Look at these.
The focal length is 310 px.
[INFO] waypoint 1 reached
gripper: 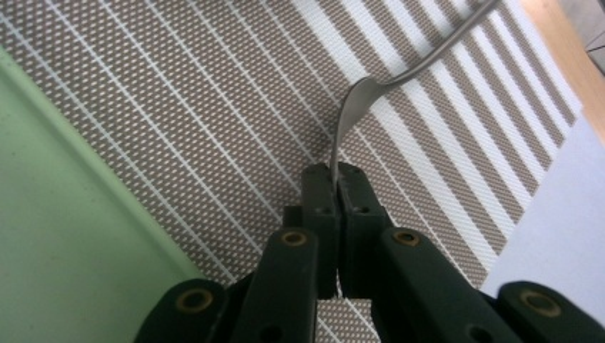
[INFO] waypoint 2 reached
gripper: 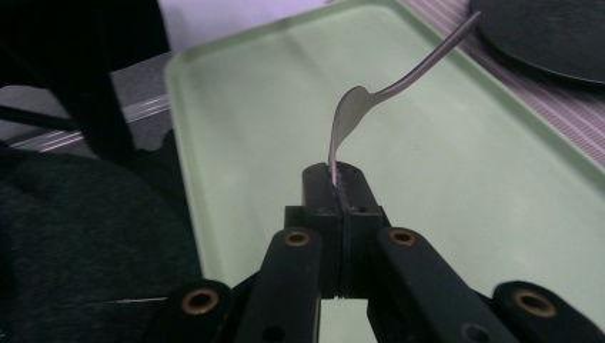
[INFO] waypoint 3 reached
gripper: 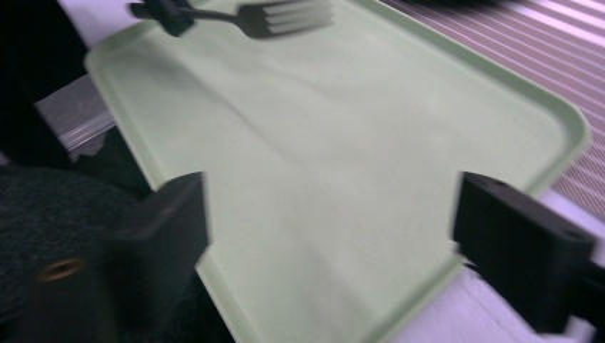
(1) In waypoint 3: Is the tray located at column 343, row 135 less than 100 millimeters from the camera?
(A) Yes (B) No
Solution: (B) No
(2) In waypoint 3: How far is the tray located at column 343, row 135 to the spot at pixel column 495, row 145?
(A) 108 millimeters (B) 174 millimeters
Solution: (A) 108 millimeters
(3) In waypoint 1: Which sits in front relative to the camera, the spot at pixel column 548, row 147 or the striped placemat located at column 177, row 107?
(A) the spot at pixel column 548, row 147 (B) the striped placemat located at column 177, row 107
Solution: (B) the striped placemat located at column 177, row 107
